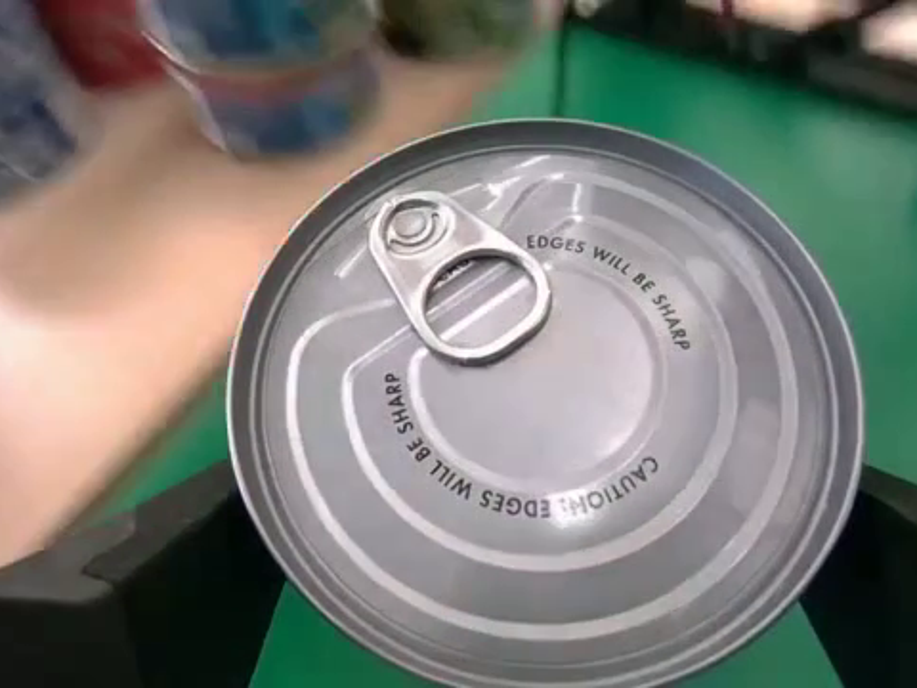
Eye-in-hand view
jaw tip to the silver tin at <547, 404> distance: 33 mm.
